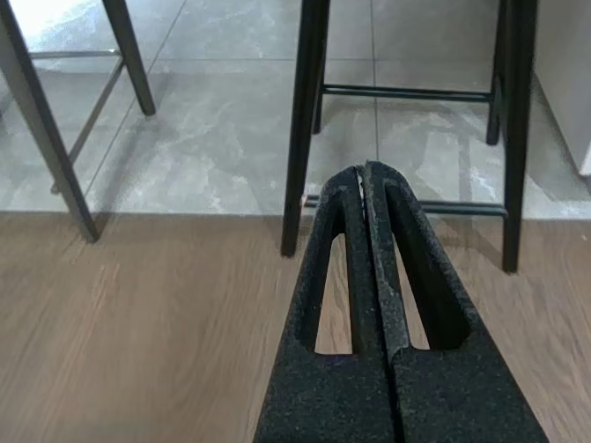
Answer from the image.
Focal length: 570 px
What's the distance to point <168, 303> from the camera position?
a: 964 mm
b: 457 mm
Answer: a
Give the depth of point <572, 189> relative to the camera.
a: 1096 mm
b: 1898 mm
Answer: a
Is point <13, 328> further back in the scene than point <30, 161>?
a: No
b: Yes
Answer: a
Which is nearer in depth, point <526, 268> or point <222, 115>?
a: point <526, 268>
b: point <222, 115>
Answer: a
